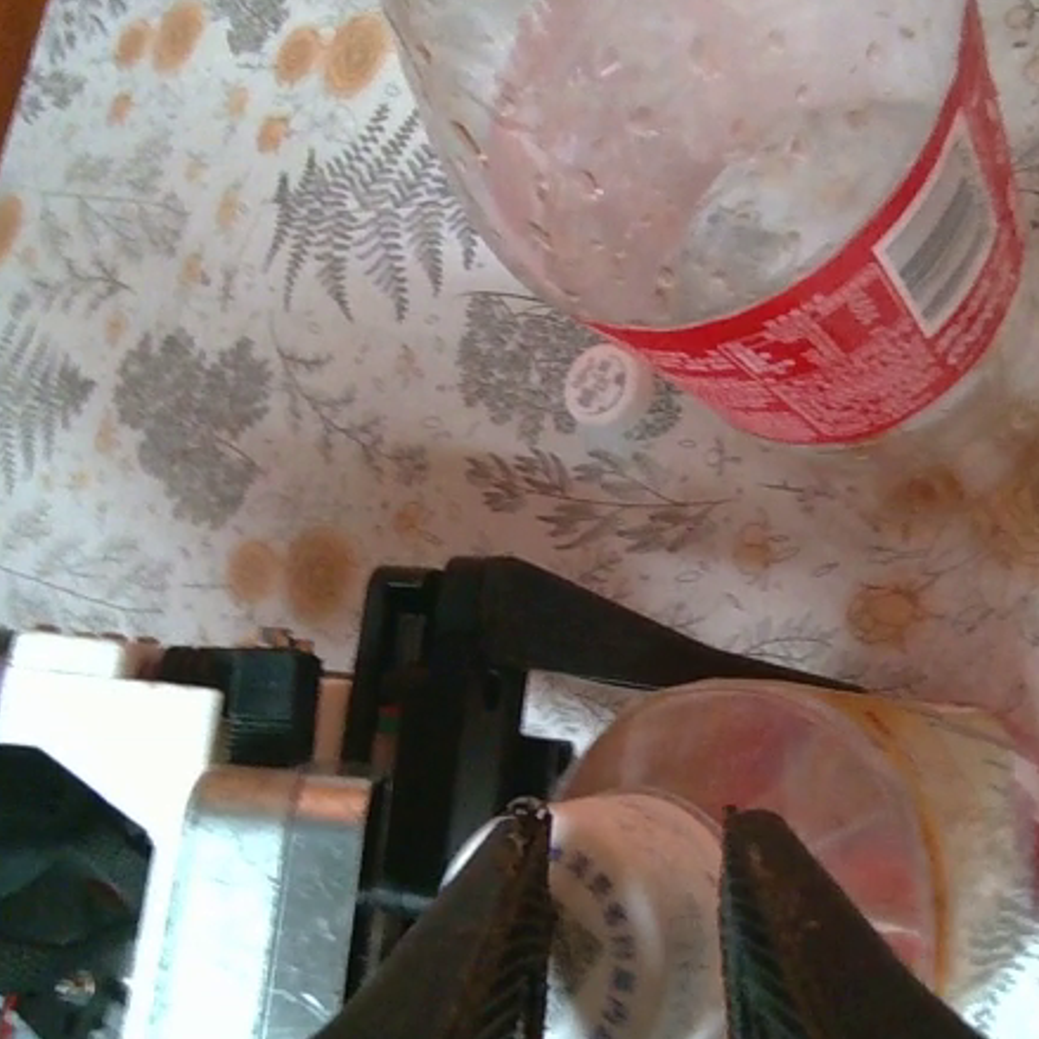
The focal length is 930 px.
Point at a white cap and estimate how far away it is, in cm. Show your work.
Location: (609, 386)
Edge pixels: (569, 369), (647, 409)
Size in the image = sqrt((647 - 569)**2 + (409 - 369)**2) = 88 px
Physical size ~ 3.1 cm
Distance from the camera = focal length * physical size / size in the image = 930 * 3.1 / 88 = 32.8 cm
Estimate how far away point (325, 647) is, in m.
0.374
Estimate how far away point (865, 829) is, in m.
0.128
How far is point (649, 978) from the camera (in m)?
0.092
